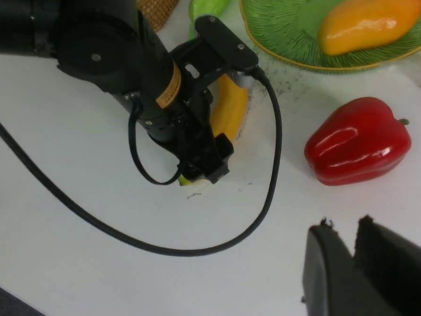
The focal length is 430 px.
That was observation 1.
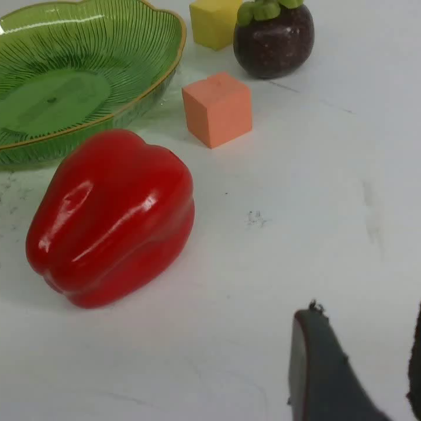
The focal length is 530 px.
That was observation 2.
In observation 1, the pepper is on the right.
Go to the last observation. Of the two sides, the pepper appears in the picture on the left.
